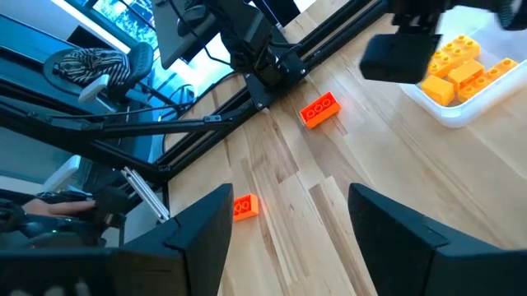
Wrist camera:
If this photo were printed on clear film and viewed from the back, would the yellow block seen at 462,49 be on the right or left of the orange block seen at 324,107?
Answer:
left
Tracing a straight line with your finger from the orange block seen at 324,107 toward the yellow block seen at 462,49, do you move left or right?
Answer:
right
